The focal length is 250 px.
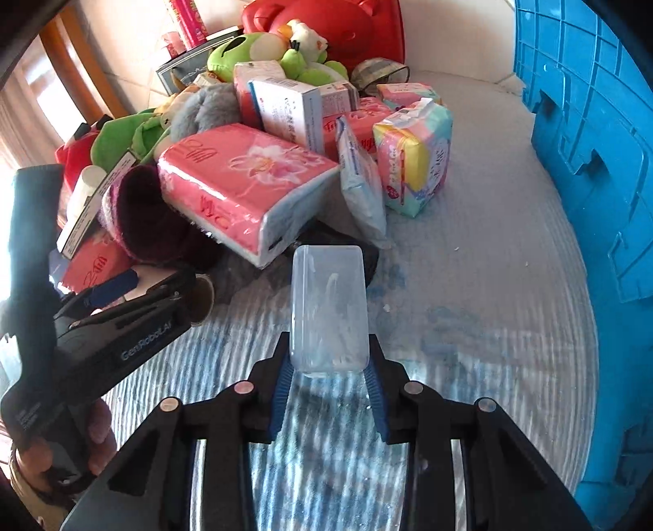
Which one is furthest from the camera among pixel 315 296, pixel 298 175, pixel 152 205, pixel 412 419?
pixel 152 205

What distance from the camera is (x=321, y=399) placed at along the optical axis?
0.525 ft

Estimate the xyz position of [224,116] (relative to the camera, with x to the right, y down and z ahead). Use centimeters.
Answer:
(-9.2, -14.6, 18.1)

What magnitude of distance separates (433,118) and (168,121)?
0.968ft

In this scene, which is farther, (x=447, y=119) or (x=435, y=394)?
(x=447, y=119)

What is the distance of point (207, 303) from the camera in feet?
0.629

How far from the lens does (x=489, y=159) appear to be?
0.238m

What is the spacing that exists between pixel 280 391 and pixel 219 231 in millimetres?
112

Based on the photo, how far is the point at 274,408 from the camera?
0.073 meters

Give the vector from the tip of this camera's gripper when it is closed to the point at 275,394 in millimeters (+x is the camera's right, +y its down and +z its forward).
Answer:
(-18, 4, -51)

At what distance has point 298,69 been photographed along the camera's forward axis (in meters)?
0.215

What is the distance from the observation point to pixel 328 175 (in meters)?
0.162

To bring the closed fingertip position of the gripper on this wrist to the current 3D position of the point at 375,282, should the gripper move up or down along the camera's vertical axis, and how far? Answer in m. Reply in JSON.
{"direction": "up", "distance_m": 0.032}

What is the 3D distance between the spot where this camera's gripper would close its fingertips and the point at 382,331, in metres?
0.060

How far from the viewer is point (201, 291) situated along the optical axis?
0.616ft

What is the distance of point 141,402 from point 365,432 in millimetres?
213

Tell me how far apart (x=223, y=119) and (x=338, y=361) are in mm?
218

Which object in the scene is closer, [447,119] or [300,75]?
[447,119]

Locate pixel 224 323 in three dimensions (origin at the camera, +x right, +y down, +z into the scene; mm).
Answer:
(-87, 40, 201)

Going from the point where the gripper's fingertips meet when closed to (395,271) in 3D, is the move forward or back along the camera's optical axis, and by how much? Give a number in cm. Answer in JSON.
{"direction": "forward", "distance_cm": 6.5}

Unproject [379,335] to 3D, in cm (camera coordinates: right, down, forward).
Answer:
(3.8, 4.2, 17.3)

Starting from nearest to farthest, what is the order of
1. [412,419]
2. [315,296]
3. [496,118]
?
[412,419], [315,296], [496,118]

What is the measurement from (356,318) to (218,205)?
0.345 feet

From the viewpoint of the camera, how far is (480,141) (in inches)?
10.10

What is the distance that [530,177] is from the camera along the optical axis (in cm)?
21.6

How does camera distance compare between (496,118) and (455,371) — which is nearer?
(455,371)

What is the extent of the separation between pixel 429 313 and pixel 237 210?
0.148m
